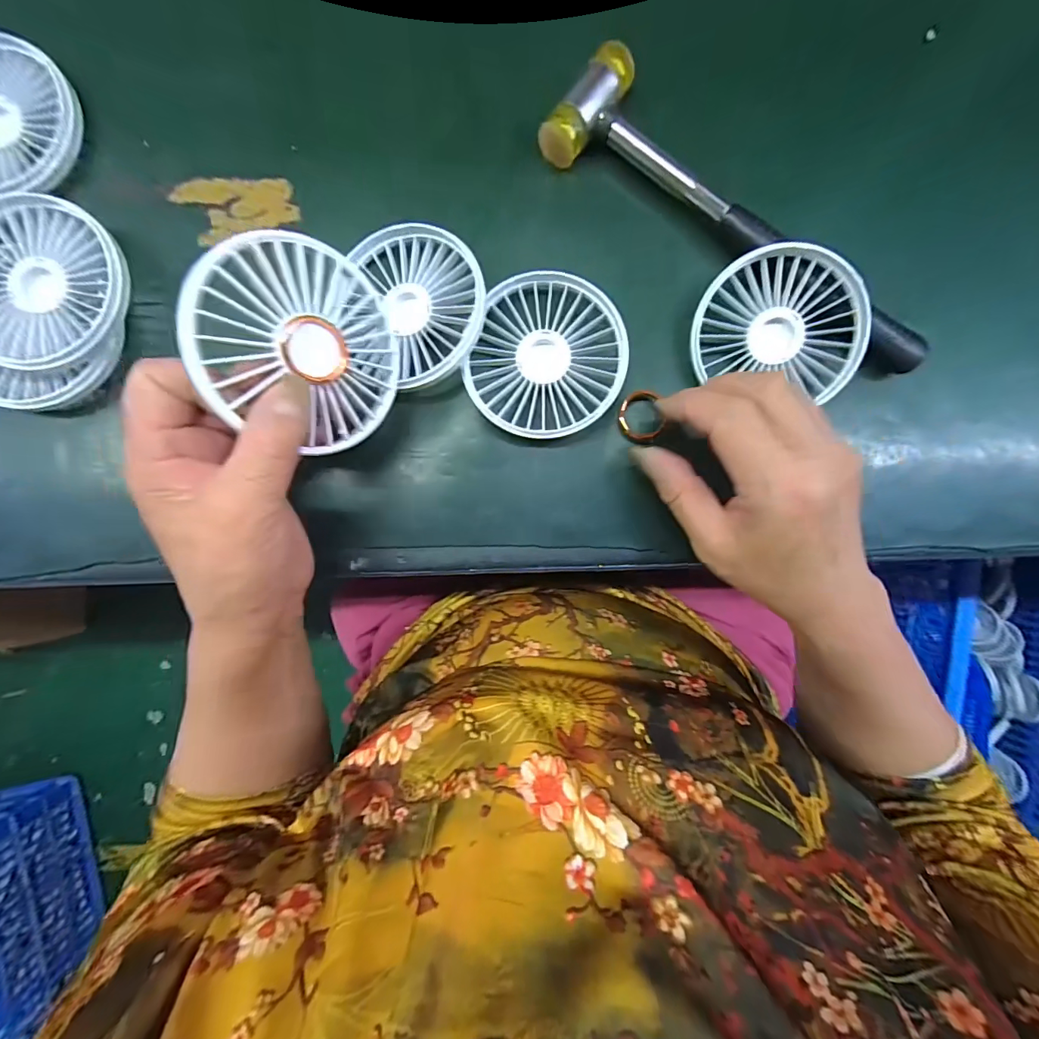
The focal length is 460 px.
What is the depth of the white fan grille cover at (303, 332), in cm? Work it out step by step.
Endpoints: (302, 233), (302, 455)
True span ≈ 9.6 cm
Apparent span = 455 − 233 = 222 px
Depth = focal length × true span ÷ apparent span = 460 × 9.6 ÷ 222 = 19.9 cm
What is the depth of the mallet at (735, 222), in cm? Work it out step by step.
Endpoints: (588, 63), (904, 374)
True span ≈ 24.6 cm
Apparent span = √((904 − 588)² + (374 − 63)²) = 443 px
Depth = focal length × true span ÷ apparent span = 460 × 24.6 ÷ 443 = 25.5 cm
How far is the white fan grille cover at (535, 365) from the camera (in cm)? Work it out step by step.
Endpoints: (545, 270), (544, 440)
True span ≈ 9.4 cm
Apparent span = √((545 − 544)² + (440 − 270)²) = 170 px
Depth = focal length × true span ÷ apparent span = 460 × 9.4 ÷ 170 = 25.4 cm
